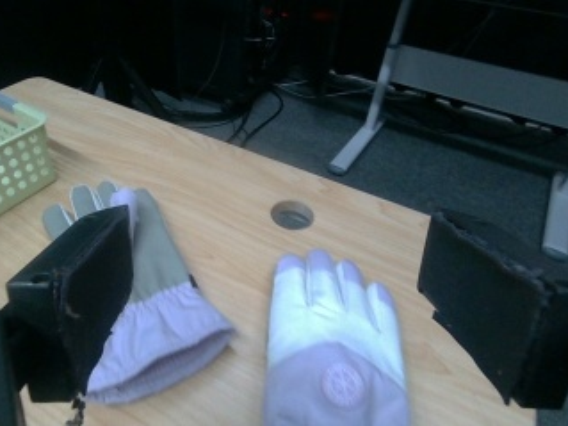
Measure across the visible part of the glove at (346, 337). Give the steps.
True size: about 10.1 cm
Opposite edges: (269, 337), (397, 337)
Apparent size = 397 - 269 = 128 px
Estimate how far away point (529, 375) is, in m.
0.065
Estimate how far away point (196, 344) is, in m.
0.301
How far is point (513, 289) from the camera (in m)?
0.066
